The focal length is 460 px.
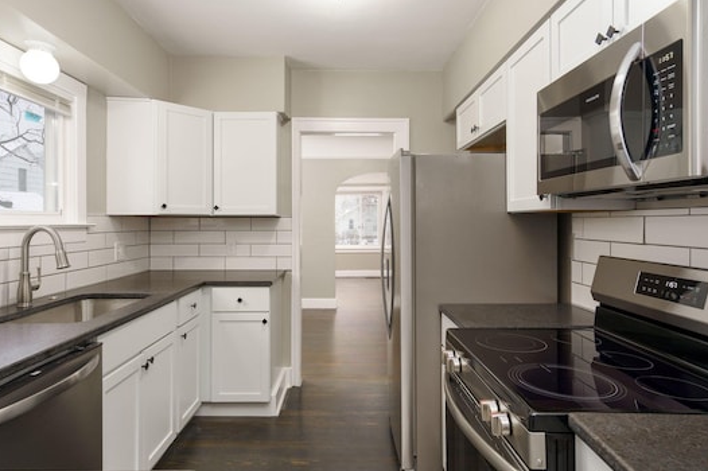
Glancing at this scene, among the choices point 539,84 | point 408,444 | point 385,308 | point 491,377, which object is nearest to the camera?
point 491,377

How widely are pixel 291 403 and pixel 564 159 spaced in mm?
2451

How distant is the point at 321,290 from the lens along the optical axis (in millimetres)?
7135

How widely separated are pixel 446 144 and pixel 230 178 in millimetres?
1665

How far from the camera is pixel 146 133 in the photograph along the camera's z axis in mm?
2867

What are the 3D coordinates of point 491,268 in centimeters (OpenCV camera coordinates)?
(65, 16, 220)

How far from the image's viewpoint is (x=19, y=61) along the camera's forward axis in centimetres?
200

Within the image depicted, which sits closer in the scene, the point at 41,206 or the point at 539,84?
the point at 539,84

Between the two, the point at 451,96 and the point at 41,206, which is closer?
the point at 41,206

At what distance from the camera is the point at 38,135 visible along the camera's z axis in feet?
7.63

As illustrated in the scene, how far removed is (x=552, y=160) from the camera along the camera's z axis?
1.59 meters

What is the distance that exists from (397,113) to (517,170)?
1.72 metres

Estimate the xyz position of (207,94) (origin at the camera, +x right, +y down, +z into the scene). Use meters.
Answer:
(-1.05, -1.01, 3.27)

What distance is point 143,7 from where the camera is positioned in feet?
8.32

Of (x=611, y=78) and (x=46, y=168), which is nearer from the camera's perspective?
(x=611, y=78)

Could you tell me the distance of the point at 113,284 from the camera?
2.65 metres

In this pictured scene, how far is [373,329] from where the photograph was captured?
5474 millimetres

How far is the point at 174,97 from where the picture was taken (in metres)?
3.26

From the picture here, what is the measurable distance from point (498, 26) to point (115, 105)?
2309mm

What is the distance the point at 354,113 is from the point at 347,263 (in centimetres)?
695

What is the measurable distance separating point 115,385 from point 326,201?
18.9 feet

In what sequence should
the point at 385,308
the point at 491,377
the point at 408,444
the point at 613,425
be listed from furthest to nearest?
1. the point at 385,308
2. the point at 408,444
3. the point at 491,377
4. the point at 613,425

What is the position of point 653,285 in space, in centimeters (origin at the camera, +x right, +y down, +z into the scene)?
(93, 16, 147)
